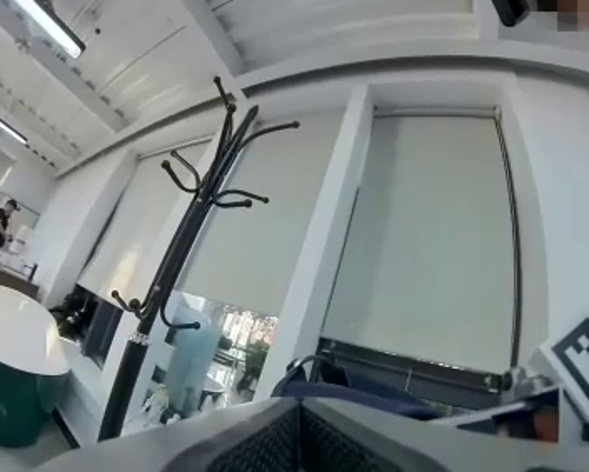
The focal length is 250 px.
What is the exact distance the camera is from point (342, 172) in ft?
3.66

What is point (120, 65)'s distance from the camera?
2.03 m

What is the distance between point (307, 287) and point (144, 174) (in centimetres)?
253.0

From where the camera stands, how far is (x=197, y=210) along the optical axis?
62.5 centimetres

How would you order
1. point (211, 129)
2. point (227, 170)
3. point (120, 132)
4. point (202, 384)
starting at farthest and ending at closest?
point (120, 132) > point (211, 129) > point (202, 384) > point (227, 170)

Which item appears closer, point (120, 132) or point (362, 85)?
point (362, 85)

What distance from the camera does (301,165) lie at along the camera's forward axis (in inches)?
57.80

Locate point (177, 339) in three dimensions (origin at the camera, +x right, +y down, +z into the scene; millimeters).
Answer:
(-818, 704, 1560)

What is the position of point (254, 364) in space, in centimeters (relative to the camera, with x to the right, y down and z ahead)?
(-21.9, 69.3, 124.1)

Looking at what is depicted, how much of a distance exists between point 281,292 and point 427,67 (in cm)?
160.8

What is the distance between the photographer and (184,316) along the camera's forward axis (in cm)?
159.1

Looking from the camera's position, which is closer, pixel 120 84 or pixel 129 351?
pixel 129 351

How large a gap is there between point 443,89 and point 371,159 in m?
0.64

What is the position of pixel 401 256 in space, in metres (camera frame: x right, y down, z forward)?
(0.462, 0.080, 1.040)

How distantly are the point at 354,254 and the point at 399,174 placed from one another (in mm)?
511

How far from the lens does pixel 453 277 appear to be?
90.9cm

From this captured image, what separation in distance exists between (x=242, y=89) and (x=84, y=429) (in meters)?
2.53

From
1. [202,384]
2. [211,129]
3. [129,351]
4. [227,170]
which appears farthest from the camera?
[211,129]

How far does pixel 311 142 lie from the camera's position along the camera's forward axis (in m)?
1.55

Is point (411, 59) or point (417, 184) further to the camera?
point (411, 59)

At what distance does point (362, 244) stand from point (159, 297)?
2.883ft

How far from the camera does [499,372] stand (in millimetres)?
666

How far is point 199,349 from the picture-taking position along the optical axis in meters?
1.48
